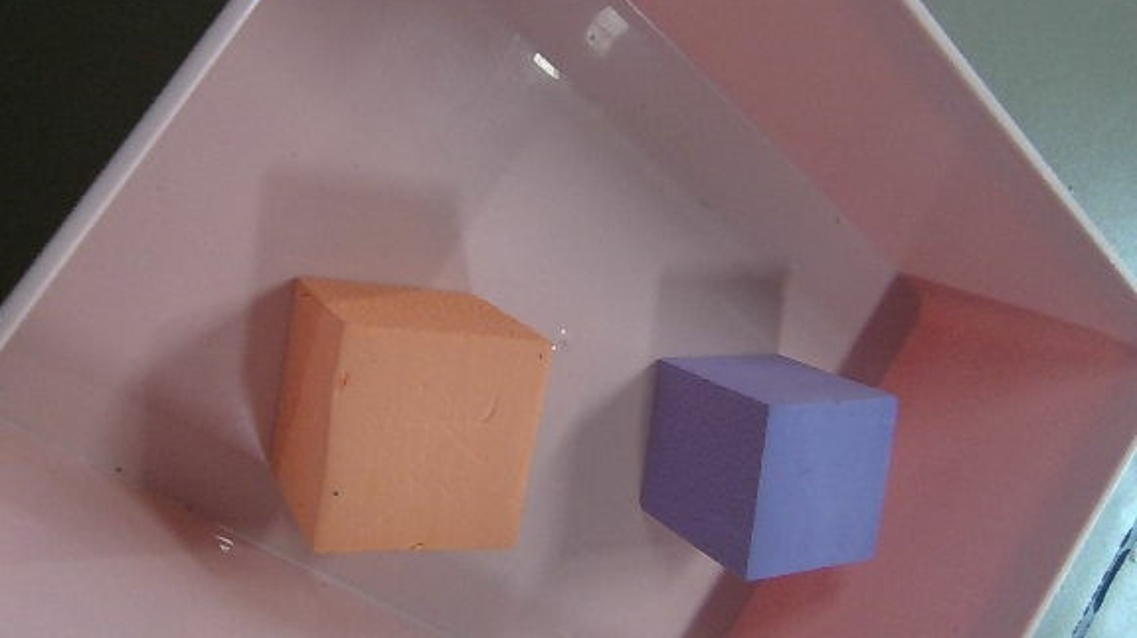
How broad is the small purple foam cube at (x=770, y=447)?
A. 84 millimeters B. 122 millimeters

A. 84 millimeters

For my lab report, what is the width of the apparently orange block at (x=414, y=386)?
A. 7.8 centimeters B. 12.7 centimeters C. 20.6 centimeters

A. 7.8 centimeters

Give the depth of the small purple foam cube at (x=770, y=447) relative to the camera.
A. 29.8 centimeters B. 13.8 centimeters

A. 29.8 centimeters

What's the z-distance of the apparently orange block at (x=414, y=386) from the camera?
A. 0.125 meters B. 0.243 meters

B. 0.243 meters

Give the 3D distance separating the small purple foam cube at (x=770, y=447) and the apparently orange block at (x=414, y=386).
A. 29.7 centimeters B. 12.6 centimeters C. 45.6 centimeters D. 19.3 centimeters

B. 12.6 centimeters

